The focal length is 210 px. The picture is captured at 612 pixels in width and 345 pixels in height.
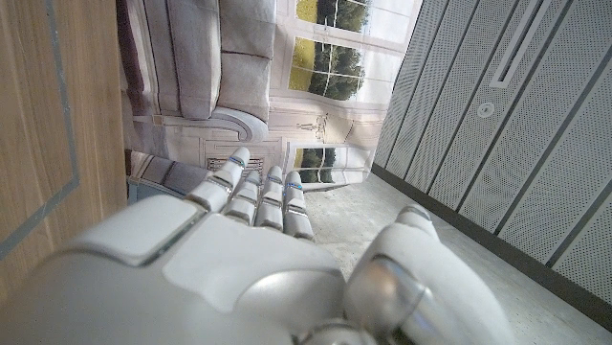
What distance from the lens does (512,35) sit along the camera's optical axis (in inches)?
41.65

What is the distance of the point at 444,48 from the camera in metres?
1.326

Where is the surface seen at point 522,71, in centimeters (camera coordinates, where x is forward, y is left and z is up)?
(102.4, -103.4, 48.2)

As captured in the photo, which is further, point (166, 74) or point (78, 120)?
point (166, 74)

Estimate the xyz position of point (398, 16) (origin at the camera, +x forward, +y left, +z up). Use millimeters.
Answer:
(731, -311, 517)

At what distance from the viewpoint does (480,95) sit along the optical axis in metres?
1.172

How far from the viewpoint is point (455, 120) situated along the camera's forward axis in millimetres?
1279

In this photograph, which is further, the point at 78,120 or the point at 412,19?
the point at 412,19

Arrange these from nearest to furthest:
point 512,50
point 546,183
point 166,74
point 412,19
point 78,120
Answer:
point 78,120
point 166,74
point 412,19
point 546,183
point 512,50

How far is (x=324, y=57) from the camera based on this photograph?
2.273 feet

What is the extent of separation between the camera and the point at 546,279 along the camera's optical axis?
36.45 inches

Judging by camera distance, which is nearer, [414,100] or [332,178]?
[332,178]

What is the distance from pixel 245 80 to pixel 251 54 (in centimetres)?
7.6

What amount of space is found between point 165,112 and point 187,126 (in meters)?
0.064

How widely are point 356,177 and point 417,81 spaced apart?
37.48 inches

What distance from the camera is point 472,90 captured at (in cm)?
120.1

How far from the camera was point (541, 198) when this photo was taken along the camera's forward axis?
0.964 m

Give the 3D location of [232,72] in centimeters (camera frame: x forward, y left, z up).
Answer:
(66.4, 23.5, 31.0)

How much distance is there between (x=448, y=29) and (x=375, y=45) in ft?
3.093

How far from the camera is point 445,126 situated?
1.334 m

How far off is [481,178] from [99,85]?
157.8 centimetres

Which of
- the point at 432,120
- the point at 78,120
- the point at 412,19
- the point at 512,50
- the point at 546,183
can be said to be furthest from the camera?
the point at 432,120

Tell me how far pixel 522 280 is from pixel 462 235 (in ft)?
1.002
